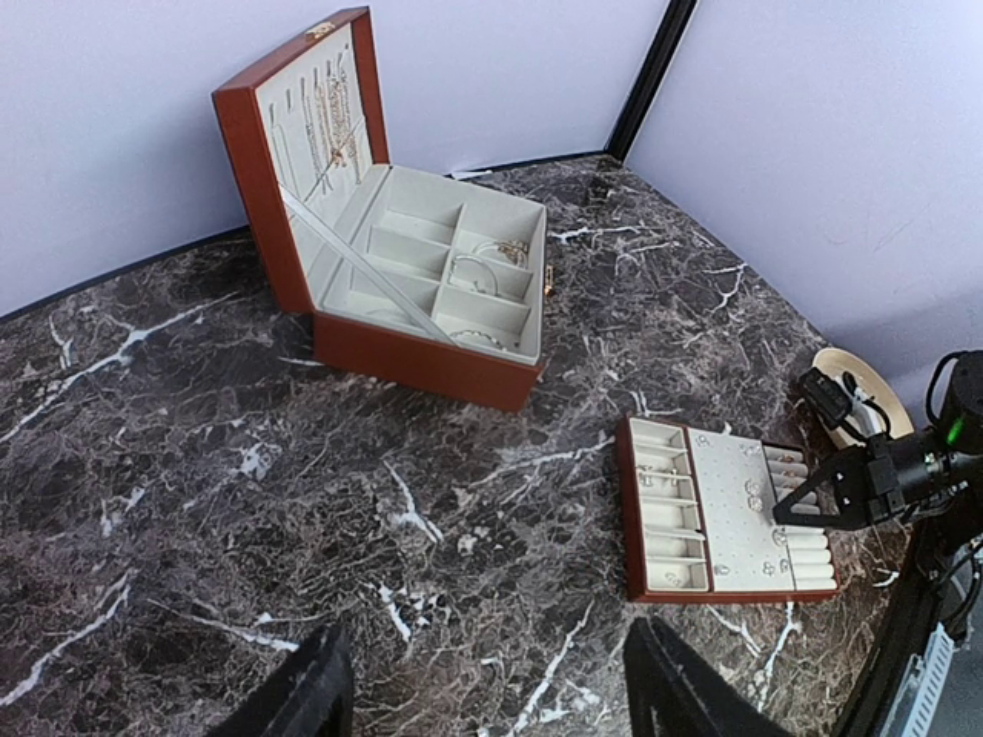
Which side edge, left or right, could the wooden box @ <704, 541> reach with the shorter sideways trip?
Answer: Right.
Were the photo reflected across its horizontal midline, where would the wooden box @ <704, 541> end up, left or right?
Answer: Right.
